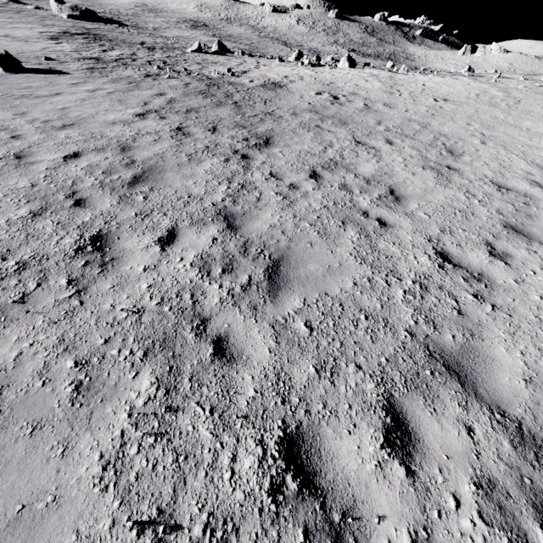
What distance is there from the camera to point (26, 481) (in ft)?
7.18

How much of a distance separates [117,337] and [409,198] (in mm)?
6406

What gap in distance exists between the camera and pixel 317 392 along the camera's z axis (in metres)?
2.90

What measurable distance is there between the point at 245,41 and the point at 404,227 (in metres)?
65.1

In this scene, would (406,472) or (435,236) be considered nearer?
(406,472)

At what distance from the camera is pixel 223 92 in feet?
43.8

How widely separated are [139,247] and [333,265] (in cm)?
313

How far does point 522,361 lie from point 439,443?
1.73 metres

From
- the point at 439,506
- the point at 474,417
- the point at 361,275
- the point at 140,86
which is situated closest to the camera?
the point at 439,506

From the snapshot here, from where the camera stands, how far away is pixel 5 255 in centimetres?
389

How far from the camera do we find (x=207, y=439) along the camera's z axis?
2512 mm

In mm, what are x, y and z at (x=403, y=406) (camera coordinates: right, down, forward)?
(1391, 1427, 2863)

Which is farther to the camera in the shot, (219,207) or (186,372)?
(219,207)

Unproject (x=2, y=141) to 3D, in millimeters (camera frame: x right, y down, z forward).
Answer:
(-6564, -3184, 6637)

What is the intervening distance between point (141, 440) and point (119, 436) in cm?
21

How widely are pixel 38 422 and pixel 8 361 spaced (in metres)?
0.85

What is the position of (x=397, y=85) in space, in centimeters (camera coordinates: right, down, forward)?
(785, -1161, 1692)

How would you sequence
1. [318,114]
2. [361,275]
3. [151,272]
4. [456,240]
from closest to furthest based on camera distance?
[151,272]
[361,275]
[456,240]
[318,114]

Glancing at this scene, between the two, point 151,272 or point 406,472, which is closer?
point 406,472

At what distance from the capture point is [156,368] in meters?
2.95

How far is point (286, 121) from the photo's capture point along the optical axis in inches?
402

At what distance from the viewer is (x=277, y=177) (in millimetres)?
6590

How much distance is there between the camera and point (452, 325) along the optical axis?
370 cm
